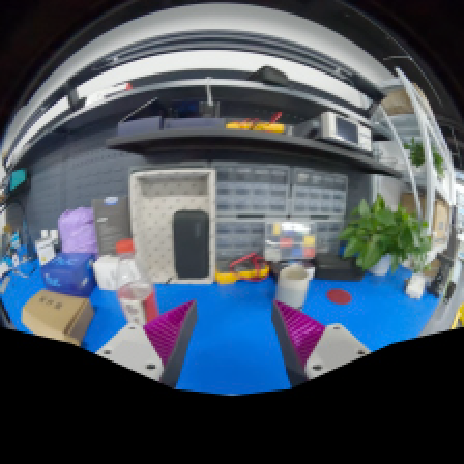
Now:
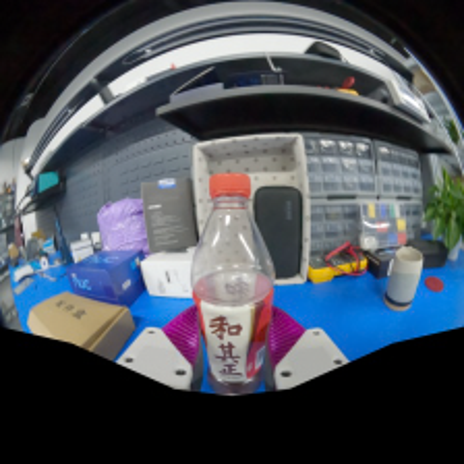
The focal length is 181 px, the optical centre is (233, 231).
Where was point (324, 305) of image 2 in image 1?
[221, 301]
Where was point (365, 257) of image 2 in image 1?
[268, 266]
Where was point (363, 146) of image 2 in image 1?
[279, 172]
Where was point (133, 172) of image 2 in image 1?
[86, 178]
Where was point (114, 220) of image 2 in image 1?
[72, 228]
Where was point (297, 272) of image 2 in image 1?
[206, 274]
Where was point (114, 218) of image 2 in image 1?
[72, 226]
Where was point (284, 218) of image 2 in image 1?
[194, 235]
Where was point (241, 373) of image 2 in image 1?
hidden
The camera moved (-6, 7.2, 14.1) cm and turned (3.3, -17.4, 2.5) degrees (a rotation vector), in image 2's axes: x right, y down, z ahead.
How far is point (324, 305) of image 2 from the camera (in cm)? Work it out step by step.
Same point in image 1: (221, 301)
Lens distortion: too large to triangulate
Depth by eye ≈ 30.0 cm
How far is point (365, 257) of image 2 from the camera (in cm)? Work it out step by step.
Same point in image 1: (268, 266)
Lens distortion: too large to triangulate
Depth by eye ≈ 38.1 cm
